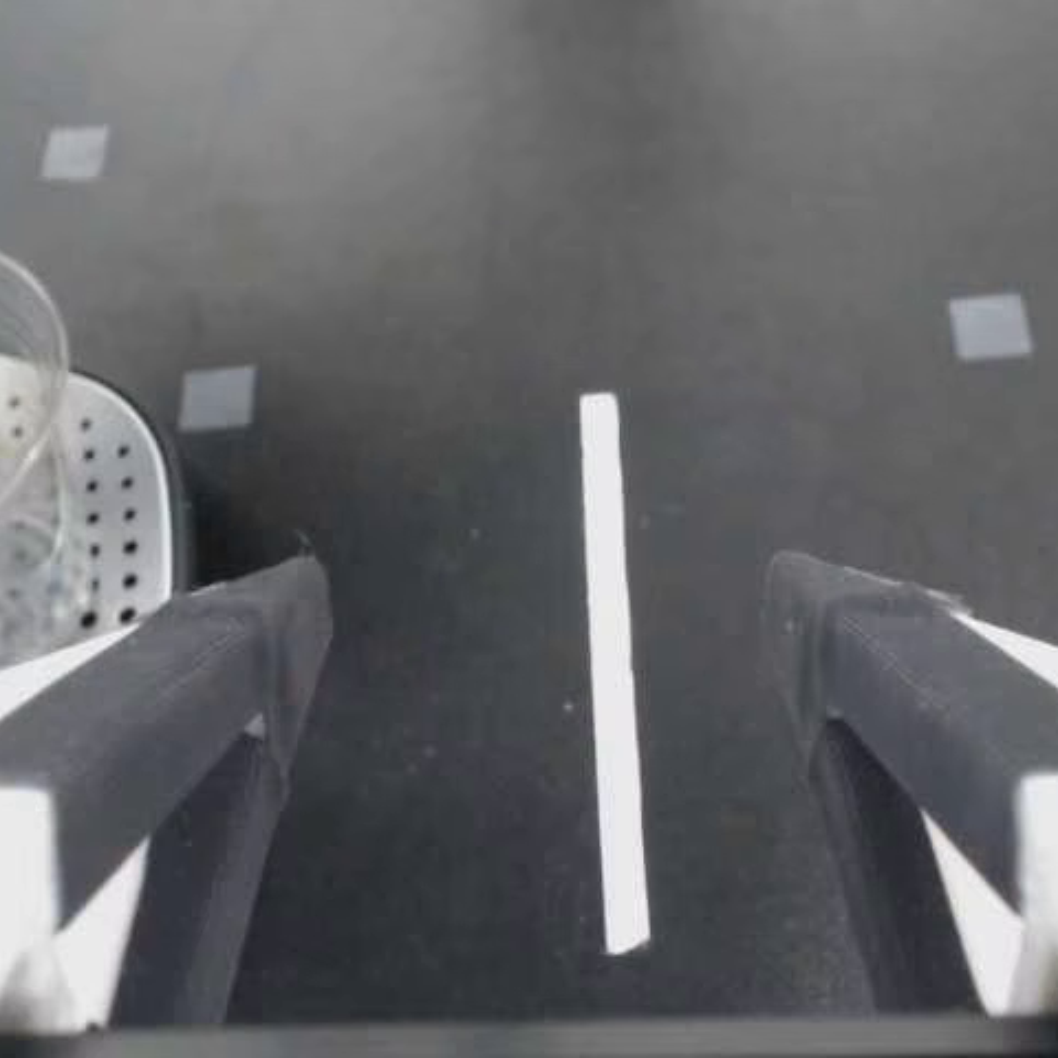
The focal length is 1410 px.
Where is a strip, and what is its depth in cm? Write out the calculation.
Position in the image: (605, 538)
Edges: (595, 395), (628, 950)
Span in the image = sqrt((628 - 595)^2 + (950 - 395)^2) = 556 px
True span: about 14.1 cm
Distance from the camera = focal length * true span / span in the image = 1410 * 14.1 / 556 = 35.8 cm
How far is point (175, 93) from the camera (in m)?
0.433
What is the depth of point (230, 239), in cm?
40.7
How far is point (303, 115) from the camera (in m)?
0.423
